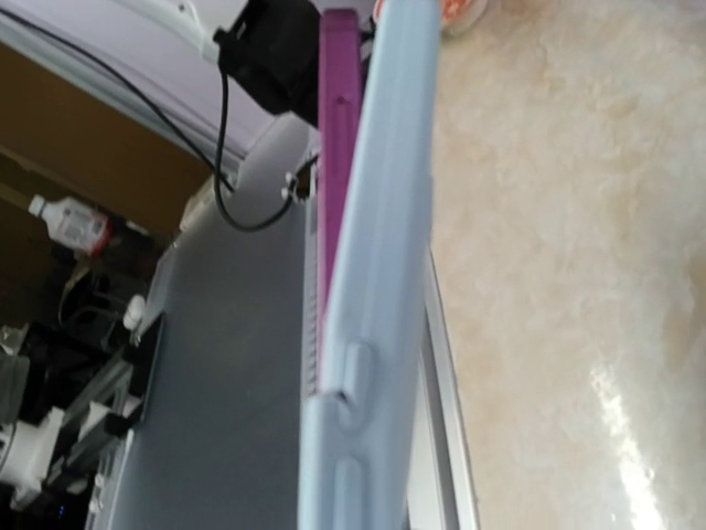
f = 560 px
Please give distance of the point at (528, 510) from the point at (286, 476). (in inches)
It's about 7.2 inches.

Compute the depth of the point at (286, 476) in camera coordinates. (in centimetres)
Maybe 35.2 centimetres.

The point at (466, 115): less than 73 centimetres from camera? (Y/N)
Y

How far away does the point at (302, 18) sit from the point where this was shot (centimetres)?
It's roughly 42.8 centimetres from the lens.

